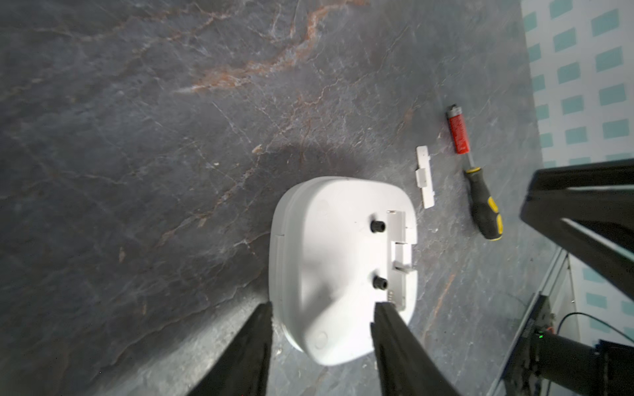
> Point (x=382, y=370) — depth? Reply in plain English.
Point (x=382, y=370) has a depth from the camera of 8.2 cm.
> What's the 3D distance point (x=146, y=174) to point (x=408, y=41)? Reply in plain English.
Taking depth into account, point (x=146, y=174) and point (x=408, y=41) are 24.0 cm apart.
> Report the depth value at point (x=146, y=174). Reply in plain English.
The distance between the camera and point (x=146, y=174) comes out to 10.2 cm.
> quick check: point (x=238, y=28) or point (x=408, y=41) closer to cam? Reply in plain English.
Comparing point (x=238, y=28) with point (x=408, y=41), the nearer to the camera is point (x=238, y=28).
